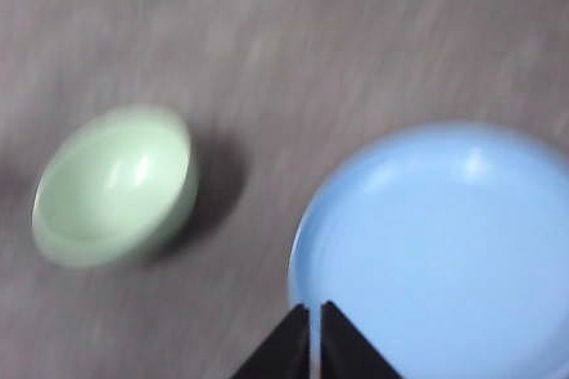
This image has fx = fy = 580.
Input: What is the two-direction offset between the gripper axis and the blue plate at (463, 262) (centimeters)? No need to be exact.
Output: 10 cm right; 12 cm down
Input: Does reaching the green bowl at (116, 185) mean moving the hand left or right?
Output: Left
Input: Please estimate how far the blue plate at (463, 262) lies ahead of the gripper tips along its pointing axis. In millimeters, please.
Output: 234 mm
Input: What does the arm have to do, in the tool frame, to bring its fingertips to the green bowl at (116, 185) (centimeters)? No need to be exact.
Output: 17 cm left; 11 cm down; 37 cm forward
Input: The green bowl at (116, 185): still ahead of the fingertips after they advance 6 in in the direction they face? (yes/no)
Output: Yes
